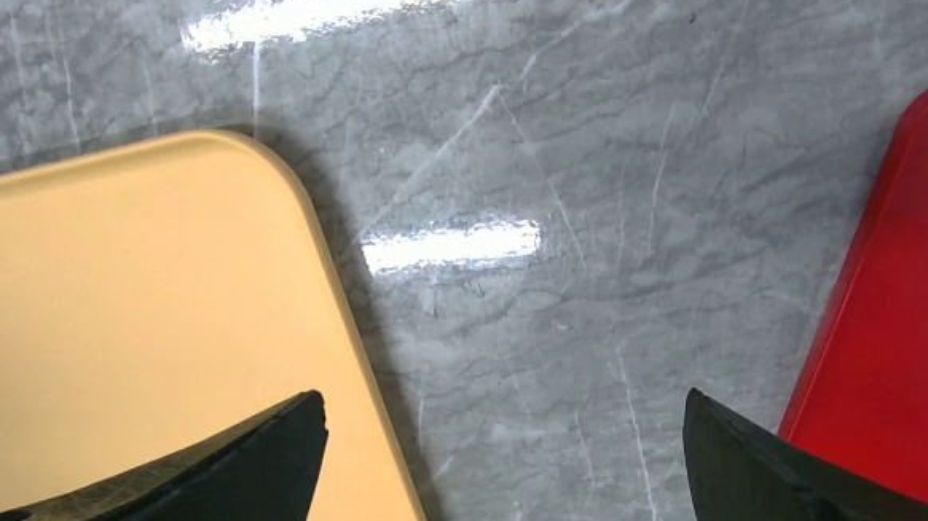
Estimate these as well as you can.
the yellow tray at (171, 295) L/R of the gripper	left
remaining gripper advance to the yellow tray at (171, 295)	0.096m
